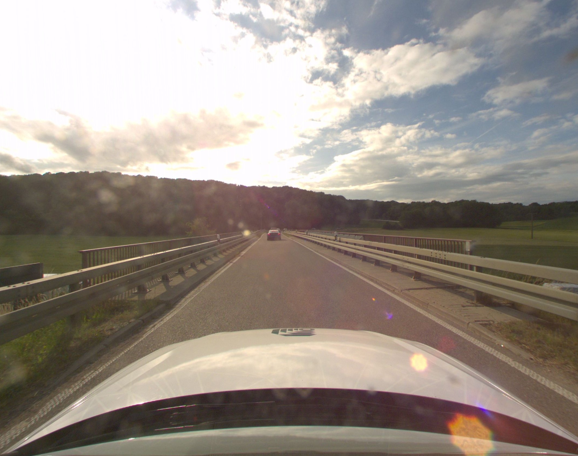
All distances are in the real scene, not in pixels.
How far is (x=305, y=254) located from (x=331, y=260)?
9.70ft

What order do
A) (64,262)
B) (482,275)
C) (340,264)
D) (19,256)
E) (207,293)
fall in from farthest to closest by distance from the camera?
(19,256), (64,262), (340,264), (207,293), (482,275)

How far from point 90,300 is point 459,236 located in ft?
25.6

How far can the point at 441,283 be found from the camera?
5.95 m

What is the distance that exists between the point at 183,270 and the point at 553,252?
309 feet

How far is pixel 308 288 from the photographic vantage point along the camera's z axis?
6228 millimetres

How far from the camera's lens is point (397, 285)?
608 centimetres

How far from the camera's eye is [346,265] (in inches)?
377

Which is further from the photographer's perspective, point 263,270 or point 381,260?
point 381,260

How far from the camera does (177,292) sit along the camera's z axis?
596 centimetres

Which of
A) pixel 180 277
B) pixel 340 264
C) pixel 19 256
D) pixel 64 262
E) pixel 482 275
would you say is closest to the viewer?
pixel 482 275

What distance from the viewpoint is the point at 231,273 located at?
860cm

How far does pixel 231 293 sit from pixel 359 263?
520cm

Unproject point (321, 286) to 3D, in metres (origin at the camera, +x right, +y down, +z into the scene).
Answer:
(0.79, 1.42, 6.40)

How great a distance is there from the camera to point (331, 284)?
6.68 meters

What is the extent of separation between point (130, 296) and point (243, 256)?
858cm

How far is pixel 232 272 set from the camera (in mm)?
8998

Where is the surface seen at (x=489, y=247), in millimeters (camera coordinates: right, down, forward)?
(60063, 6014, 78469)

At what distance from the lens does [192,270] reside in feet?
28.7

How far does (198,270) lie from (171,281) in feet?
6.43

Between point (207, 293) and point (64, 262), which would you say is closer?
point (207, 293)

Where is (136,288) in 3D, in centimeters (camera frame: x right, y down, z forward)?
(-352, 139, 610)

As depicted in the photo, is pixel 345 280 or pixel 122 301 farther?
pixel 345 280
